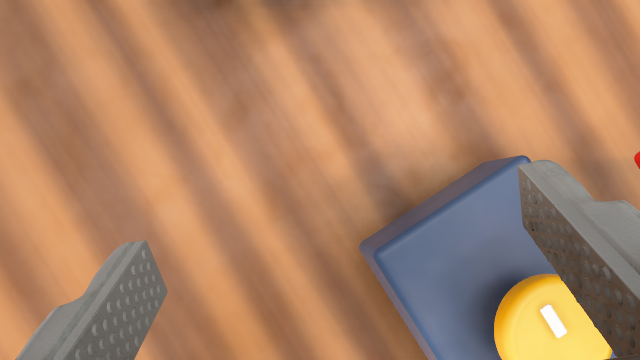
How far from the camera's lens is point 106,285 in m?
0.133

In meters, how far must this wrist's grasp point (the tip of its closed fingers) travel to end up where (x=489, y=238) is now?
0.116

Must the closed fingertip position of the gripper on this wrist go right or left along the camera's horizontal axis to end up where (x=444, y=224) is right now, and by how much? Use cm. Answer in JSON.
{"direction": "right", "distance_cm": 5.5}

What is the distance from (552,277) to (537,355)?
3.2 cm

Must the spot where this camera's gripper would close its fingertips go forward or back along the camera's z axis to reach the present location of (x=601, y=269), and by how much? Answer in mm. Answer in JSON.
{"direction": "back", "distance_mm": 56}

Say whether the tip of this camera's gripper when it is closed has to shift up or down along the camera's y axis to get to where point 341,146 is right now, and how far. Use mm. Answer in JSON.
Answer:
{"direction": "up", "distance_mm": 35}

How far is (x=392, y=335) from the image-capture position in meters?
0.293

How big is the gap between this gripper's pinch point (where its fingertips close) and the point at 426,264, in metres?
0.098

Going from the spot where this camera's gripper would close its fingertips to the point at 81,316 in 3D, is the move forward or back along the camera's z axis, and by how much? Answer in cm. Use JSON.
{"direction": "back", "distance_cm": 3.1}

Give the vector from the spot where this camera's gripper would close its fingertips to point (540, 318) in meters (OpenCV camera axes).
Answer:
(0.086, 0.041, 0.054)

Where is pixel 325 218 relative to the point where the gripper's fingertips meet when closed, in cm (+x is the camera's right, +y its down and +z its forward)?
(0.0, 0.7, 14.1)

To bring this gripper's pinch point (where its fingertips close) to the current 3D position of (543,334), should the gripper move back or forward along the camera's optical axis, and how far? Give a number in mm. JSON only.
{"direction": "forward", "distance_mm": 54}

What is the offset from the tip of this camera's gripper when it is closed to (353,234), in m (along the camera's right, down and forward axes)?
(0.016, 0.016, 0.142)

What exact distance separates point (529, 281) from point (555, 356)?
3.1 cm

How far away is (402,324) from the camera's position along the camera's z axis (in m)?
0.294

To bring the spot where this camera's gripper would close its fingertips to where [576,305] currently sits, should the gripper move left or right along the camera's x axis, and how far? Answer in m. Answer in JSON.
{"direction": "right", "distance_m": 0.102}

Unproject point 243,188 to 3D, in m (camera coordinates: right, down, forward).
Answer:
(-0.044, 0.005, 0.290)

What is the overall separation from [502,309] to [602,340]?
4.1 centimetres

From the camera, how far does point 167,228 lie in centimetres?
28.5

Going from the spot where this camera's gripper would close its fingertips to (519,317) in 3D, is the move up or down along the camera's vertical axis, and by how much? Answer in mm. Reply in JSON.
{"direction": "down", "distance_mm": 40}
